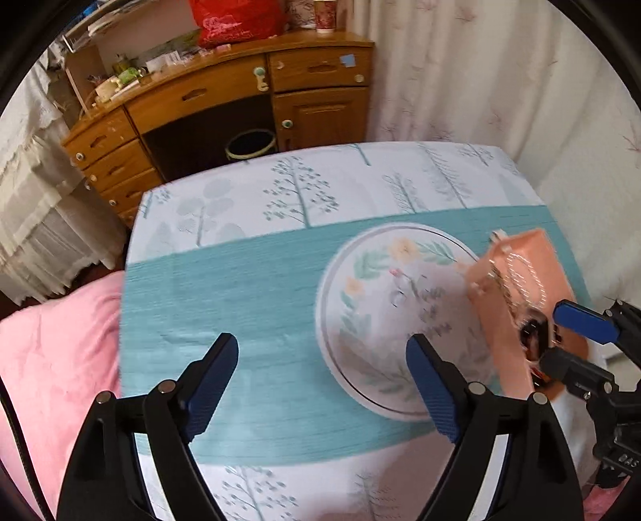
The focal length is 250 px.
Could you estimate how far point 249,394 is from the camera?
19.1cm

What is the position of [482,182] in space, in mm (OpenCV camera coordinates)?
(253, -139, 301)

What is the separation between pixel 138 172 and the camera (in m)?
0.723

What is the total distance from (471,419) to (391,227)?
0.230m

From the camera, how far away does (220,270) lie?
0.802 ft

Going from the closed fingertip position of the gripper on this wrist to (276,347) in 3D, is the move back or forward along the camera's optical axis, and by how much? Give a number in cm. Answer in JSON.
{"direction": "forward", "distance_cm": 8.0}

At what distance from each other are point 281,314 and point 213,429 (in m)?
0.131

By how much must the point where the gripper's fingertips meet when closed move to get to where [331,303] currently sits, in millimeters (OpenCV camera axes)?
(11, -6, 96)

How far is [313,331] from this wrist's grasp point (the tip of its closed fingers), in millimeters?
88

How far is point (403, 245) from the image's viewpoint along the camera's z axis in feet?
0.829

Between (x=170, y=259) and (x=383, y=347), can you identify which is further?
(x=170, y=259)

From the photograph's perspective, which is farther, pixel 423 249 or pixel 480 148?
pixel 480 148

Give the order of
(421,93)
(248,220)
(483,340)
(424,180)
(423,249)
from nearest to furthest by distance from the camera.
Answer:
(483,340) → (423,249) → (248,220) → (424,180) → (421,93)

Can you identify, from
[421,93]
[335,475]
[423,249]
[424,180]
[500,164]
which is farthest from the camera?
[421,93]

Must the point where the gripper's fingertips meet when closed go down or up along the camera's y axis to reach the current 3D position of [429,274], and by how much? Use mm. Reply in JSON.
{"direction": "up", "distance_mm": 32}

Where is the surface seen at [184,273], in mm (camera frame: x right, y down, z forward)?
(-148, 2, 243)

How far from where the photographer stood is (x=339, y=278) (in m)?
0.238

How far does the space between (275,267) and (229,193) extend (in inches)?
5.08

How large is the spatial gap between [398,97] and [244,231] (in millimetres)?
663

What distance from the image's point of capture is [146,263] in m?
0.251

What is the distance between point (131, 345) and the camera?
0.680ft

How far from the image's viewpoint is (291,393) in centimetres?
19.2

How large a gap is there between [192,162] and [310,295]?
46.21 inches

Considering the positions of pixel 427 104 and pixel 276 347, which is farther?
pixel 427 104

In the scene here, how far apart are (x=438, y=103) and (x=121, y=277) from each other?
84.8 centimetres

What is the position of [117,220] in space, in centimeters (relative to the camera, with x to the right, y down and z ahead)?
(-102.8, -26.4, 92.1)

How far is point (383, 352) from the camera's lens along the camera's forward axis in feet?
0.675
